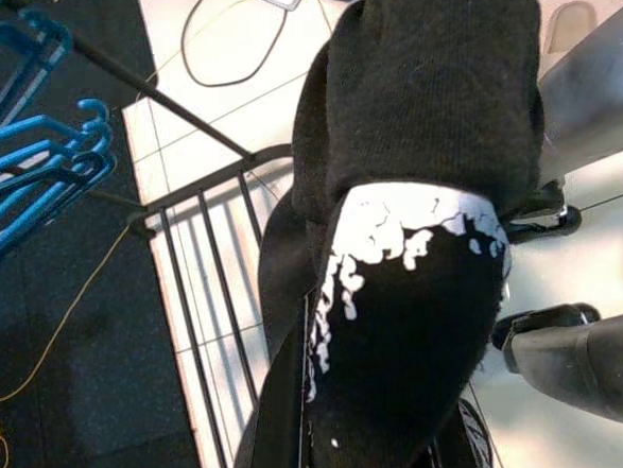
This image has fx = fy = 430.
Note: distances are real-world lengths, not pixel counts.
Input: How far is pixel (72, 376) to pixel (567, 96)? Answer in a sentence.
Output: Measured point to point, pixel (72, 376) and pixel (567, 96) are 113.8 cm apart.
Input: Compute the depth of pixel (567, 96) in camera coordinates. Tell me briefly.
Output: Pixel (567, 96) is at a depth of 32.9 cm.
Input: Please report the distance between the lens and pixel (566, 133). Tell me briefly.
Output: The range from the camera to pixel (566, 133) is 34.7 cm.
